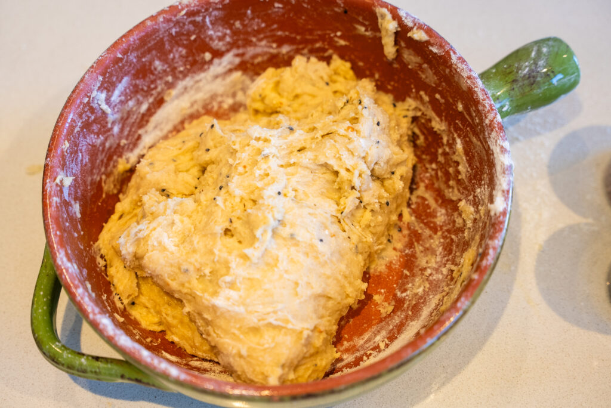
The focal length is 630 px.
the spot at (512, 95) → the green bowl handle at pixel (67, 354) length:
302mm
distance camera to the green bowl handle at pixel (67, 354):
336mm
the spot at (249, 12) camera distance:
424mm
